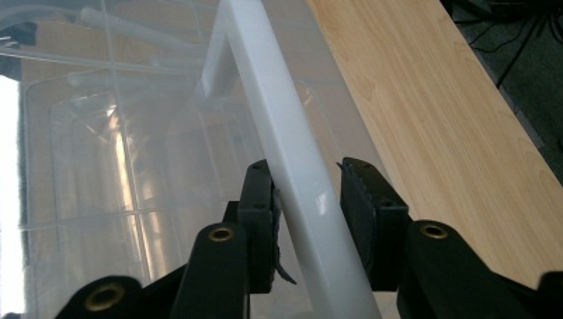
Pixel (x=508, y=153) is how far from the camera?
0.385m from the camera.

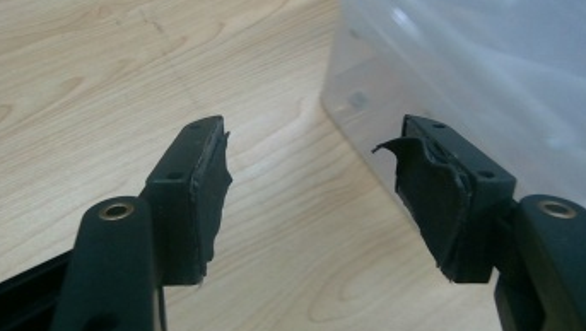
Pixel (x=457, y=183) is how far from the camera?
0.081m from the camera.

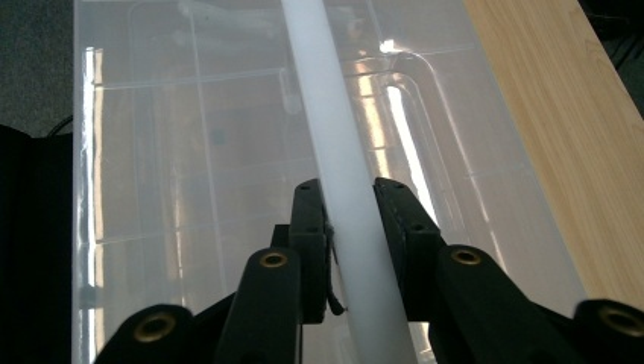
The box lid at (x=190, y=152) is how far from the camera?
0.309m from the camera.

